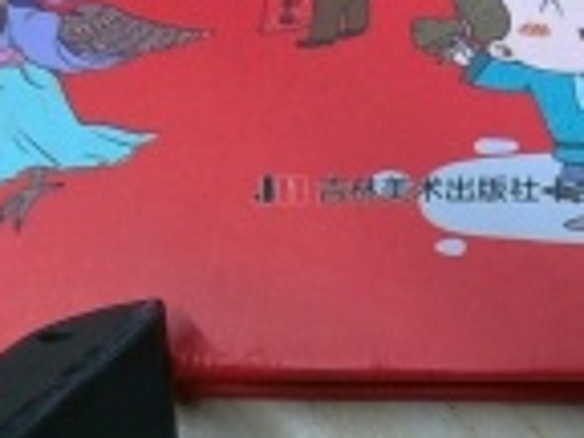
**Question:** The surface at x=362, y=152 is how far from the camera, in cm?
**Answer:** Roughly 9.4 centimeters.

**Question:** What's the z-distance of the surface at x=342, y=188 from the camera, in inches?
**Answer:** It's roughly 3.6 inches from the lens.

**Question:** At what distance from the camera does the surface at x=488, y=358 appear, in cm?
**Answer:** It's roughly 7.9 centimeters from the lens.

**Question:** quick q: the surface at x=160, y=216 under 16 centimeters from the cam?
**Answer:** Yes.

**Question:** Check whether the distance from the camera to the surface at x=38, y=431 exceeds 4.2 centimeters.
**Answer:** Yes.

